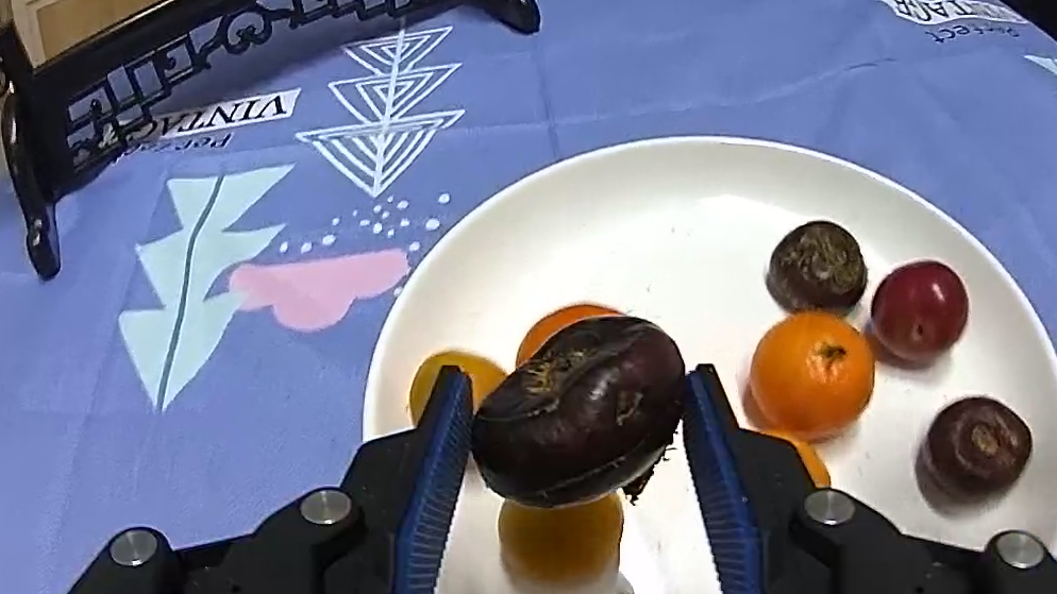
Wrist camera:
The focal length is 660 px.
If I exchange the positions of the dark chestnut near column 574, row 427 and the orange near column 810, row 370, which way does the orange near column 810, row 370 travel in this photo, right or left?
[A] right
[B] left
B
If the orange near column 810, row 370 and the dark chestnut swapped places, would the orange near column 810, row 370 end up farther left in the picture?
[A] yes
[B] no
A
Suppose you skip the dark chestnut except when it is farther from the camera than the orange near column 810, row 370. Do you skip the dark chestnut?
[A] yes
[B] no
A
